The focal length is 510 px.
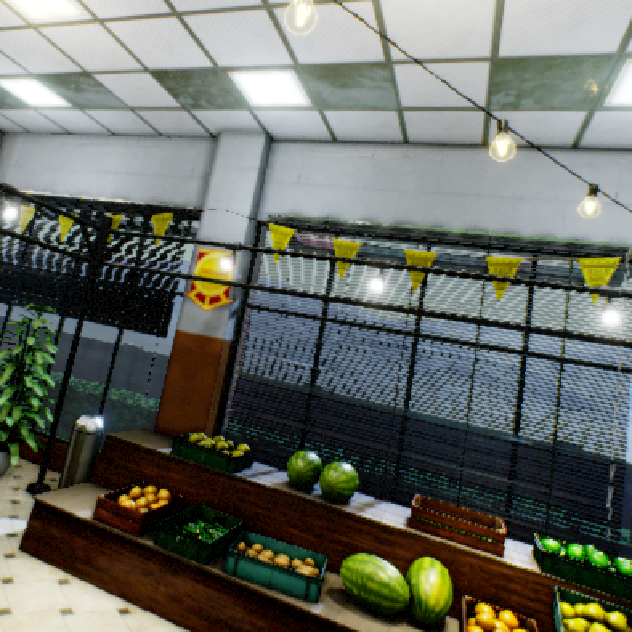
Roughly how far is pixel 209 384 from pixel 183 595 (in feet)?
8.15

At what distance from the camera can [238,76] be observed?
204 inches

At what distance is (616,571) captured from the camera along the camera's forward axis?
447cm

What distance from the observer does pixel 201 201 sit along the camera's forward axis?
6.94 meters

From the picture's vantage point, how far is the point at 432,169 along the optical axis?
6215mm

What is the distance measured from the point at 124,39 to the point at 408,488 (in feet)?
18.6

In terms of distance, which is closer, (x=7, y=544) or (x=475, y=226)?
(x=7, y=544)

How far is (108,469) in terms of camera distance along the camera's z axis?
18.1 feet

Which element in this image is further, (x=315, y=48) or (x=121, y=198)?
(x=121, y=198)

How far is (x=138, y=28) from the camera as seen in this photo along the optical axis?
14.7 ft

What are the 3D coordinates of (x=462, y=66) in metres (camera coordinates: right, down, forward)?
(1.29, -2.25, 4.55)

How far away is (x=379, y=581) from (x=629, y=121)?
15.4 feet

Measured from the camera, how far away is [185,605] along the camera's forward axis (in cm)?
427

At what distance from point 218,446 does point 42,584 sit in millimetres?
1944

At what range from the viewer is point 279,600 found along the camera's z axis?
4.09 m

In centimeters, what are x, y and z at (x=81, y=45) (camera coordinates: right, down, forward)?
(-253, -292, 493)

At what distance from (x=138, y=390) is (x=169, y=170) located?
35.2 feet

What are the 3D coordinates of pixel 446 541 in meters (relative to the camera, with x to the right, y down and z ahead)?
(1.05, 1.85, 4.79)

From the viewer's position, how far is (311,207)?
21.4 ft

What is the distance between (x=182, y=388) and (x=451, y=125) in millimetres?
4432

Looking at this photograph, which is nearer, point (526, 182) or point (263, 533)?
point (263, 533)

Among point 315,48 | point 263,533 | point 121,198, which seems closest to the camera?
point 315,48

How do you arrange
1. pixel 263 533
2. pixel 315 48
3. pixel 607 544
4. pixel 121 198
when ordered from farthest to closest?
1. pixel 121 198
2. pixel 607 544
3. pixel 263 533
4. pixel 315 48
